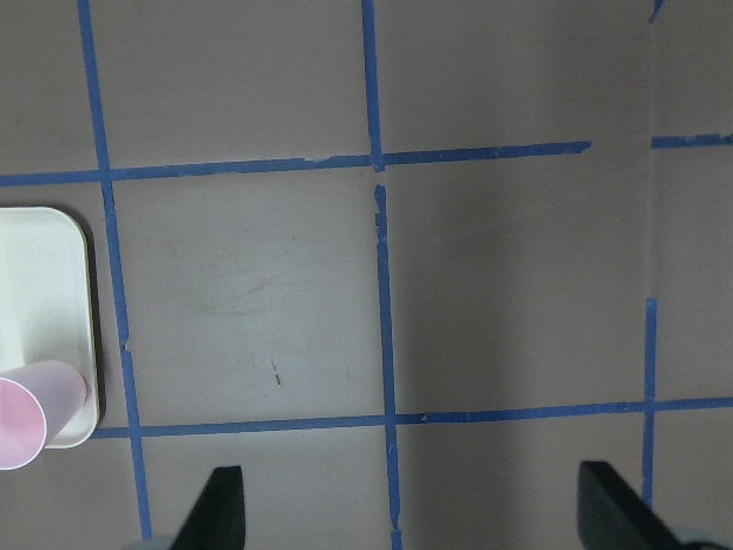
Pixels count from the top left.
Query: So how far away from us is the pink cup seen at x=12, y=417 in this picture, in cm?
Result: 46.4cm
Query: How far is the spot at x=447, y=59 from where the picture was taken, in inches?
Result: 18.4in
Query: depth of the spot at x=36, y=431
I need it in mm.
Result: 467mm
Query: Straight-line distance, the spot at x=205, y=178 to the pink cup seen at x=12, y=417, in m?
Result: 0.262m
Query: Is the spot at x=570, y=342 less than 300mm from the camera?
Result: nope
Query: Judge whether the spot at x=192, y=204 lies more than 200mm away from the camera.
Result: yep
